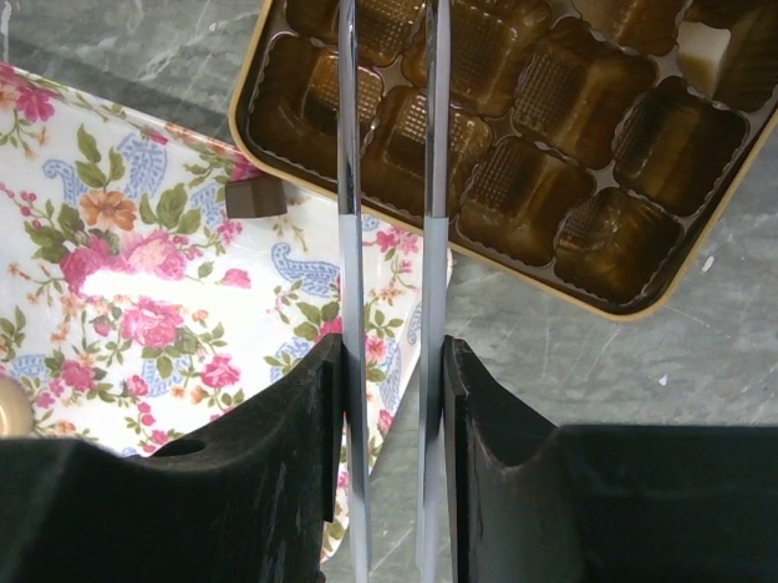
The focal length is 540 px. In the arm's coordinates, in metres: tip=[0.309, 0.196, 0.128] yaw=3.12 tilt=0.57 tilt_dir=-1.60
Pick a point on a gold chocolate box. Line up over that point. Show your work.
Gold chocolate box: pixel (580, 135)
Going straight down, the gripper lands at: (408, 248)
Gap right in the picture ≈ 0.072 m
Gap up in the picture ≈ 0.054 m
Picture right, in the arm's axes = (cos(yaw), sin(yaw)) = (cos(3.12), sin(3.12)) = (-1.000, 0.022)
Picture up, in the arm's axes = (-sin(yaw), cos(yaw)) = (-0.022, -1.000)
Move = gap right * picture right + gap up * picture up = 0.072 * (-1.000, 0.022) + 0.054 * (-0.022, -1.000) = (-0.073, -0.052) m
Target = tip + move = (0.309, 0.196) + (-0.073, -0.052) = (0.236, 0.144) m
Distance to move = sqrt((-0.073)^2 + (-0.052)^2) = 0.090 m
Lined up to begin with (within 0.02 m)? 0.090 >= 0.02, so no
